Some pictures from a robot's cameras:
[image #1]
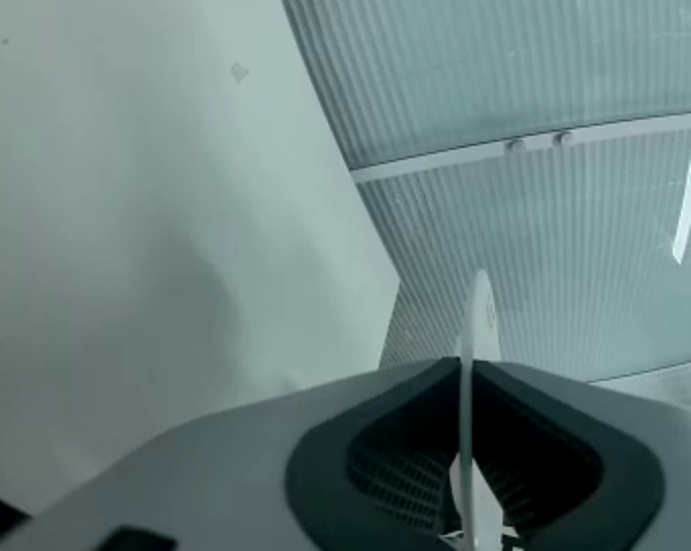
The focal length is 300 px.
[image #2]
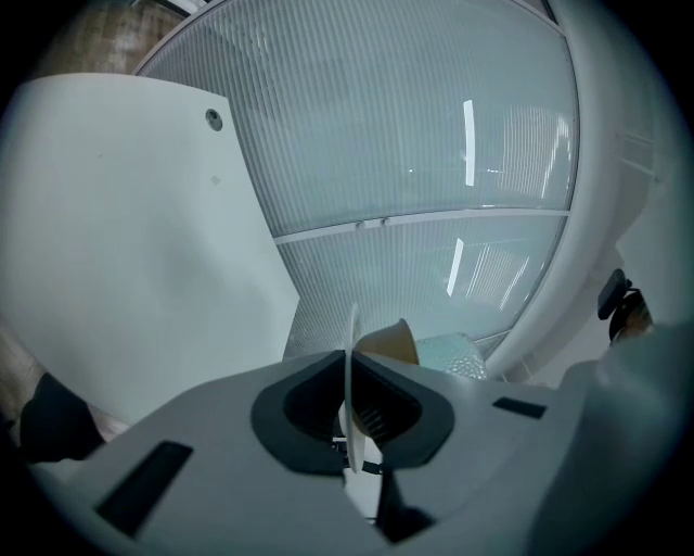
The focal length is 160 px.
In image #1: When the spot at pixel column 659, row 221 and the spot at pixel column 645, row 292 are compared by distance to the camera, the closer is the spot at pixel column 659, row 221.
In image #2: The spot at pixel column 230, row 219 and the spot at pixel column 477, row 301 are one thousand two hundred seventy-six millimetres apart.
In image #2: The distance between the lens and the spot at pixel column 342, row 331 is one thousand nine millimetres.
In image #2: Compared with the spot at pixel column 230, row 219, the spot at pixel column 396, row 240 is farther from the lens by three hundred six millimetres.
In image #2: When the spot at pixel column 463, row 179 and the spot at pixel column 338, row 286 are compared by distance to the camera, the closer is the spot at pixel column 463, row 179.
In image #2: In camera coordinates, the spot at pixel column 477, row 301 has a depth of eight hundred eighty millimetres.
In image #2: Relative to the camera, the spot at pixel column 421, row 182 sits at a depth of five hundred sixteen millimetres.
